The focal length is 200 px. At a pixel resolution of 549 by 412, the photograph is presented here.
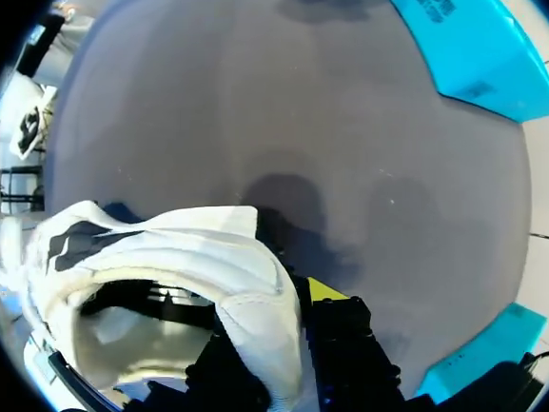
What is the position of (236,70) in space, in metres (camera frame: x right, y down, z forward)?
(-0.039, -0.126, 0.155)

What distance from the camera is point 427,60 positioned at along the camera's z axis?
138 mm

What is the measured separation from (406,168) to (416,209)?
0.041 metres

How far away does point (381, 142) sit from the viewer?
154 mm

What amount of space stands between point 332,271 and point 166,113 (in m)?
0.215

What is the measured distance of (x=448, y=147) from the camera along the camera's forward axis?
150 mm

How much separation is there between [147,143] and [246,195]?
0.382 feet

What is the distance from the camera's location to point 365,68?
0.491 feet

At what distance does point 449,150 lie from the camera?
0.492 ft

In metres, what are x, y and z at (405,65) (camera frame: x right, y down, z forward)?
(0.142, -0.160, 0.146)

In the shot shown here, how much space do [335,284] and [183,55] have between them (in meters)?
0.282

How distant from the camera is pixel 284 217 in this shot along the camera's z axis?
0.161 meters

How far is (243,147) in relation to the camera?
0.159 meters

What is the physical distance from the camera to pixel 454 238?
0.156m
